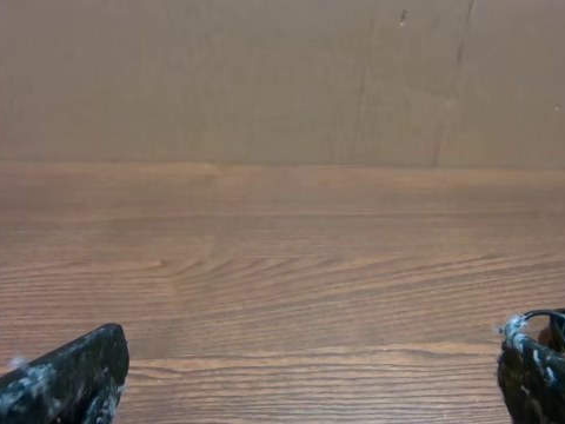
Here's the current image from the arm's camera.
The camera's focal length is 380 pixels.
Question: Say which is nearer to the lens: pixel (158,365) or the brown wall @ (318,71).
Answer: pixel (158,365)

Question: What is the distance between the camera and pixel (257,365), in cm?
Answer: 28.9

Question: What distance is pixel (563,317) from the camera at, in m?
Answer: 0.289

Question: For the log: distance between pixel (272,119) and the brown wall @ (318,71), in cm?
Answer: 9.9

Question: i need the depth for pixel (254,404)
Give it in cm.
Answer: 26.2

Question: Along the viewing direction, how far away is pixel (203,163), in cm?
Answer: 61.5

